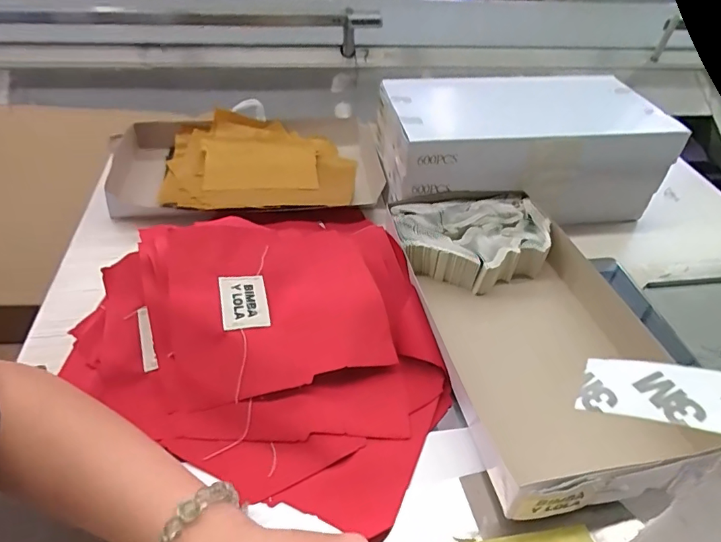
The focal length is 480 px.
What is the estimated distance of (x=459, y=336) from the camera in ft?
1.323

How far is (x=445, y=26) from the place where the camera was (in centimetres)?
128.5

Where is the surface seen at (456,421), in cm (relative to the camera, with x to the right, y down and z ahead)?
(7.3, 11.5, 36.4)

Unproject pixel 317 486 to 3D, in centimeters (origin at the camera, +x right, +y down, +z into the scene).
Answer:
(-2.9, 14.4, 31.9)

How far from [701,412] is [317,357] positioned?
28.0 centimetres

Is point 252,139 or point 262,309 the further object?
point 252,139

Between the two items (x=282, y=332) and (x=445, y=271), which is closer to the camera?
(x=282, y=332)

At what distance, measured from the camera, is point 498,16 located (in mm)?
1317

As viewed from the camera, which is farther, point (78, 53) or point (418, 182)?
point (78, 53)

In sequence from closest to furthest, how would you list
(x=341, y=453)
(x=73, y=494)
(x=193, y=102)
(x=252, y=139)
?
(x=73, y=494), (x=341, y=453), (x=252, y=139), (x=193, y=102)

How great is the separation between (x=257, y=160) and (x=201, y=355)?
336 mm

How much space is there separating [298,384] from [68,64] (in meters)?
0.980

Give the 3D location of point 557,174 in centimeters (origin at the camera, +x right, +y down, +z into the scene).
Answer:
(21.3, -10.5, 51.6)

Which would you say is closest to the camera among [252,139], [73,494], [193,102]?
[73,494]

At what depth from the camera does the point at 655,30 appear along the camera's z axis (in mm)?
1366

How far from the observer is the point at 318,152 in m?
0.651

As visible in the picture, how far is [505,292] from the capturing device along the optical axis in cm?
46.0

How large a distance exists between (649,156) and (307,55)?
75.4 centimetres

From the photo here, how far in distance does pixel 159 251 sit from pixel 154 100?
661mm

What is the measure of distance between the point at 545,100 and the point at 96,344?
55.9 cm

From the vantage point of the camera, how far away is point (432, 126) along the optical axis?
1.730 feet

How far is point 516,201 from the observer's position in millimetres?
519

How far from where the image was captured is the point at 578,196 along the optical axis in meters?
0.544
